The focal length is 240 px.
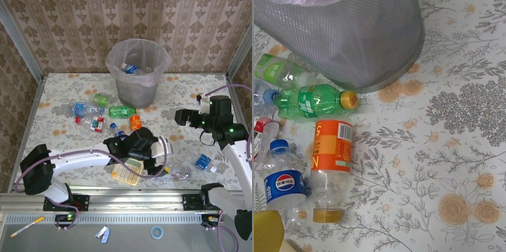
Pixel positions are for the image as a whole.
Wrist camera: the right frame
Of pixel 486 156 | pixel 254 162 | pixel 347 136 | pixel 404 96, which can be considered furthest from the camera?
pixel 254 162

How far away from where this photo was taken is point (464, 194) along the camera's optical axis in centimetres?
30.1

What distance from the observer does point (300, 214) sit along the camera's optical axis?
0.392 meters

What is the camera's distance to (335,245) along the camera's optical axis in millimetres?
352

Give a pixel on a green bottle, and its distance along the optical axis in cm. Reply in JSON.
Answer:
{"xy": [314, 101], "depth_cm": 40.1}

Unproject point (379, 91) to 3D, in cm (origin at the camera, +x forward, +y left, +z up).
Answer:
(42.4, 0.0, 6.2)

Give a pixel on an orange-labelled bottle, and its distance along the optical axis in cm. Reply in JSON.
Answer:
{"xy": [330, 167], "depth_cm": 34.2}

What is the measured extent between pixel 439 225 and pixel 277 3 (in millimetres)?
312

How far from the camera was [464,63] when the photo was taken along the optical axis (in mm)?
372

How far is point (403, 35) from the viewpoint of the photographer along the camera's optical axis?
35.5cm

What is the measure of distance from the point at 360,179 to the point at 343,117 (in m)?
0.105

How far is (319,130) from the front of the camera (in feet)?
1.197

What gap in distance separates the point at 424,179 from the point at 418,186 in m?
0.014

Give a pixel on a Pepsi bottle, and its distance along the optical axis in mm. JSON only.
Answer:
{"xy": [287, 188], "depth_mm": 365}

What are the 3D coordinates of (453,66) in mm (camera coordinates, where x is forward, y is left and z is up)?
(379, -120, 97)

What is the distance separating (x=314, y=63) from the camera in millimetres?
366

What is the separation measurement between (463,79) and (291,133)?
0.338 meters

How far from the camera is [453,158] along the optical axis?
1.064ft

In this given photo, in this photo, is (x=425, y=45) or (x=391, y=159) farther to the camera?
(x=425, y=45)
